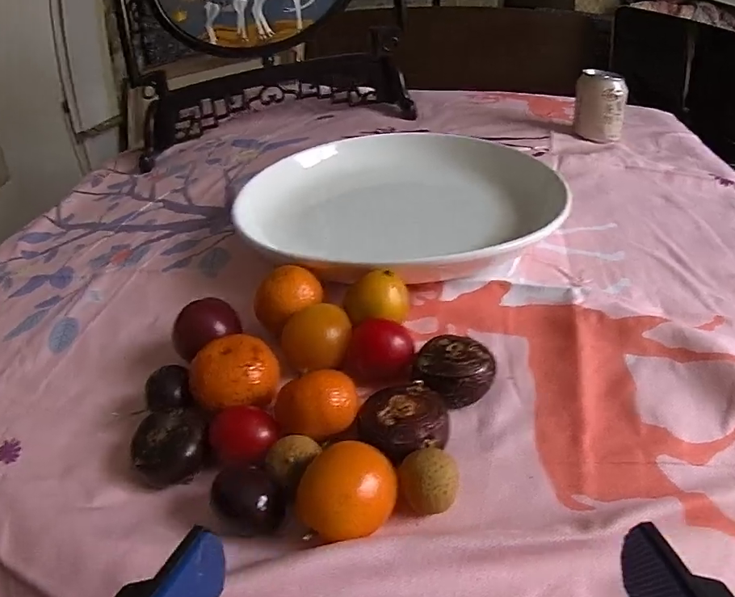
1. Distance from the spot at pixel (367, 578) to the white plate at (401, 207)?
12.0 inches.
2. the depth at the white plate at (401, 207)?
15.9 inches.
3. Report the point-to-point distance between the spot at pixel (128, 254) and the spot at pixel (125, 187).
9.5 inches.
